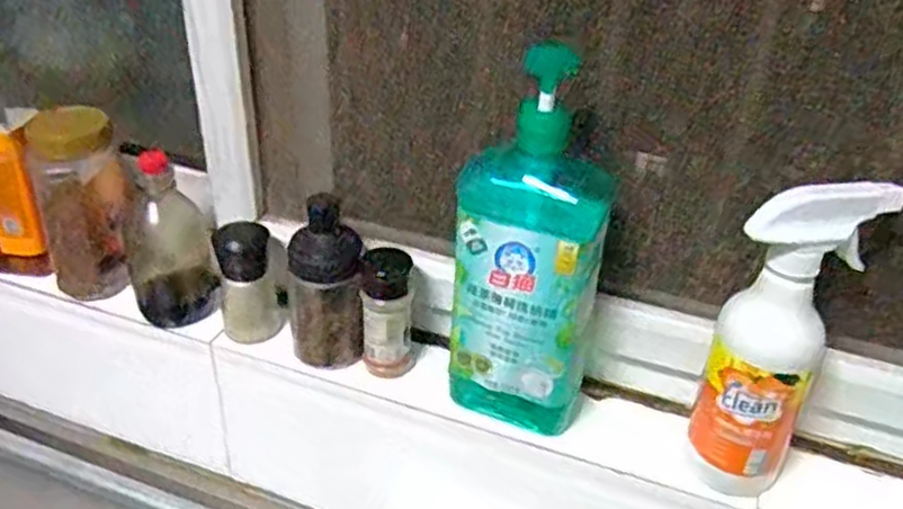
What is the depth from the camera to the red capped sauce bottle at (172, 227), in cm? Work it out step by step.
Edges: (150, 148), (184, 327)
Real size across the view ~ 15.0 cm
Size in pixels = sqrt((184 - 150)**2 + (327 - 148)**2) = 182 px
Focal length ~ 790 px
Distance = focal length * real size / size in pixels = 790 * 15.0 / 182 = 65.1 cm
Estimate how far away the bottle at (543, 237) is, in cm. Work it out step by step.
Edges: (560, 41), (496, 419)
Real size across the view ~ 26.1 cm
Size in pixels = sqrt((560 - 496)**2 + (419 - 41)**2) = 383 px
Distance = focal length * real size / size in pixels = 790 * 26.1 / 383 = 53.8 cm
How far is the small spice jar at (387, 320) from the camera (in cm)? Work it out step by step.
Edges: (386, 247), (388, 378)
Real size across the view ~ 10.3 cm
Size in pixels = sqrt((388 - 386)**2 + (378 - 247)**2) = 131 px
Distance = focal length * real size / size in pixels = 790 * 10.3 / 131 = 62.1 cm
